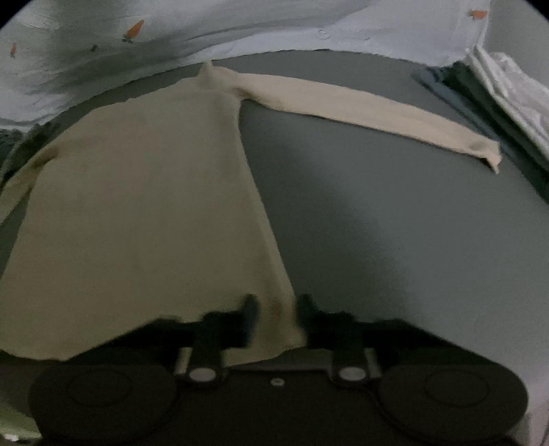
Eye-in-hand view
Which is nearer to the camera, would you say: the grey desk at <394, 240> or the cream sweater at <144, 191>?

the grey desk

Which is nearer to the camera, would you say: the surface at <347, 103> or the surface at <305, 274>?

the surface at <305, 274>

Which is nearer to the camera, would you say: the surface at <246, 246> or the surface at <366, 129>?

the surface at <246, 246>

Which is nearer to the camera, would you say: the surface at <453, 256> or the surface at <111, 50>?

the surface at <453, 256>

How far does the camera sit from the surface at <161, 266>? Roughly is fine.

about 7 inches

The cream sweater at <144, 191> is how far from the grey desk at <394, 240>? Roughly is fine.

about 9 inches

Estimate, in the real 3D scene, the distance from the surface at <366, 129> to the surface at <111, 50>. Roughly is fine.

about 24 inches

